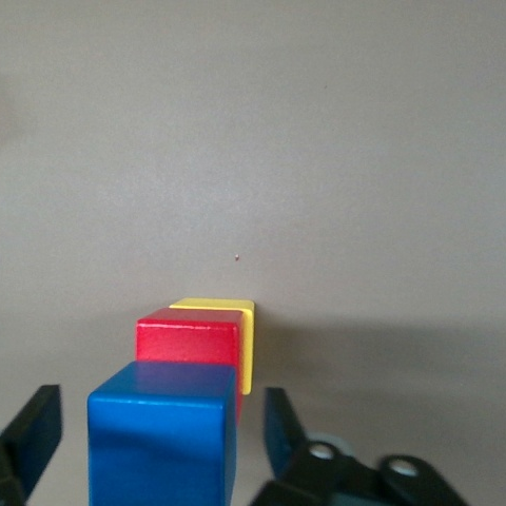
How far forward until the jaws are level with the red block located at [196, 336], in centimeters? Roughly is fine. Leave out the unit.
2

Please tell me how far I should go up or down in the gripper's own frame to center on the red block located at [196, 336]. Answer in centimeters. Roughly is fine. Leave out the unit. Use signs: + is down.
-2

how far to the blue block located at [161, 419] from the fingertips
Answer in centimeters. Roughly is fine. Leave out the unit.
3

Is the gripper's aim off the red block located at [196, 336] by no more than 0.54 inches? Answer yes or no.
No

